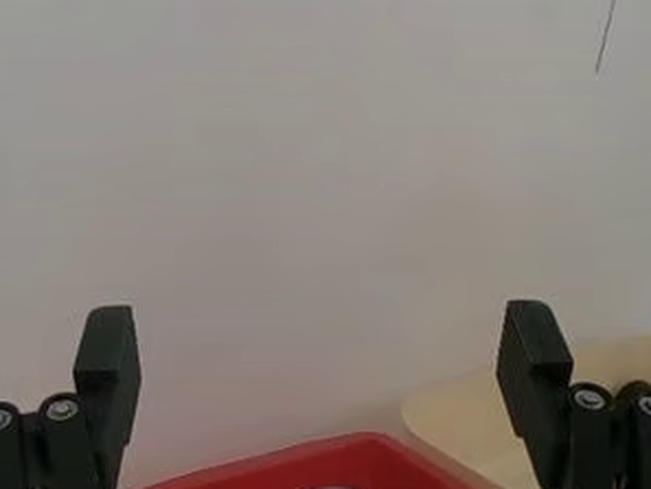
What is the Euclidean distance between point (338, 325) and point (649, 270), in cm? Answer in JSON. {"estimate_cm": 36.7}
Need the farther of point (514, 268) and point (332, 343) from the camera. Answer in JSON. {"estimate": "point (514, 268)"}
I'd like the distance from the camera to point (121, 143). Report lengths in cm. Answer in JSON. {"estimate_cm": 47.2}
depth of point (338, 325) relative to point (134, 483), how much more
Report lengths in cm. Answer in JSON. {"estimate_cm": 8.1}
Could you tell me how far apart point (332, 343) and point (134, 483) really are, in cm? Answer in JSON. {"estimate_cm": 16.4}
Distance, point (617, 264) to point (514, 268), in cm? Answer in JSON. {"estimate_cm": 13.1}
